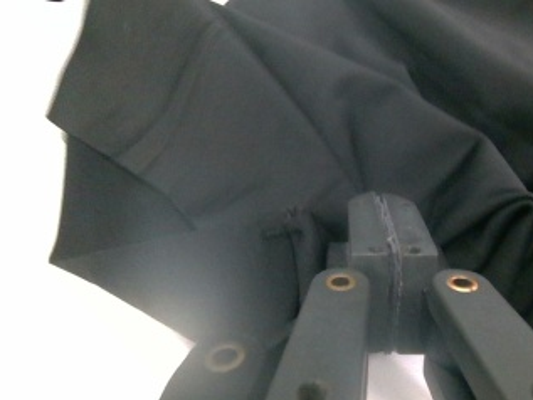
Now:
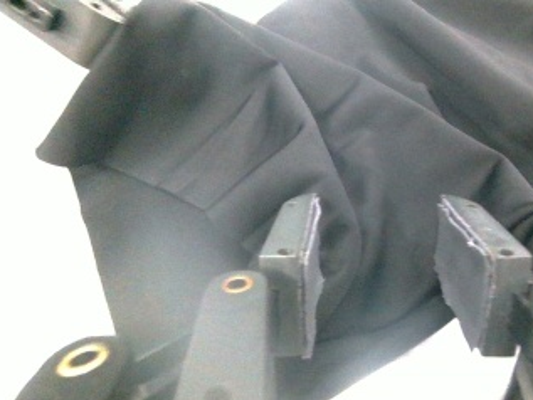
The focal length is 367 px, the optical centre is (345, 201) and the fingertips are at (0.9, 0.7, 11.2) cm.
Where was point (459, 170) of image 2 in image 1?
[436, 152]
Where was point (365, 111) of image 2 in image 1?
[338, 95]
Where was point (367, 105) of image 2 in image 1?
[340, 88]
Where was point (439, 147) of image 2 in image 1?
[415, 128]
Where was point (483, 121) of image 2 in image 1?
[464, 100]
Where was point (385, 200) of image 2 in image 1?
[356, 183]
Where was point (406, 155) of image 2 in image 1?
[380, 137]
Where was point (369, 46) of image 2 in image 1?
[346, 25]
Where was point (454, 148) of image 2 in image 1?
[432, 130]
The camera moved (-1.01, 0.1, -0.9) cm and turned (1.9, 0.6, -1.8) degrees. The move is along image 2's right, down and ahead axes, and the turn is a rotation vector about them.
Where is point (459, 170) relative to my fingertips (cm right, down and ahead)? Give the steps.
In image 1: (436, 152)
Lens distortion: small
With the camera's turn undone = (436, 152) rotated by (-1.9, -0.6, 1.8) degrees = (433, 167)
Disparity in x = 433 - 459 = -26 px
Pixels from centre = 433 - 345 = 88 px
Depth = (focal length * move right - pixels from centre * move ahead) / disparity = (367 * (-1.01) - 88 * (-0.9)) / (-26) = (-370.67 - (-79.2)) / (-26) = -291.47 / (-26) = 11.2 cm
Right of the camera = (x - centre x) * depth / focal length = (459 - 345) * 11.2 / 367 = 3.5 cm
Down from the camera = (y - centre y) * depth / focal length = (170 - 201) * 11.2 / 367 = -0.9 cm
Offset = (right, down, depth) - fingertips = (3.5, -0.9, 11.2) - (0.9, 0.7, 11.2) = (2.6, -1.6, 0.0) cm
Would the fingertips close on that exact spot? maybe
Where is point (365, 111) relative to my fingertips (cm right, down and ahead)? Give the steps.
In image 1: (338, 95)
Lens distortion: small
With the camera's turn undone = (338, 95) rotated by (-1.9, -0.6, 1.8) degrees = (337, 108)
Disparity in x = 337 - 365 = -28 px
Pixels from centre = 337 - 345 = -8 px
Depth = (focal length * move right - pixels from centre * move ahead) / disparity = (367 * (-1.01) - (-8) * (-0.9)) / (-28) = (-370.67 - 7.2) / (-28) = -377.87 / (-28) = 13.5 cm
Right of the camera = (x - centre x) * depth / focal length = (365 - 345) * 13.5 / 367 = 0.7 cm
Down from the camera = (y - centre y) * depth / focal length = (111 - 201) * 13.5 / 367 = -3.3 cm
Offset = (right, down, depth) - fingertips = (0.7, -3.3, 13.5) - (0.9, 0.7, 11.2) = (-0.2, -4.0, 2.3) cm
Would the fingertips close on that exact spot? no
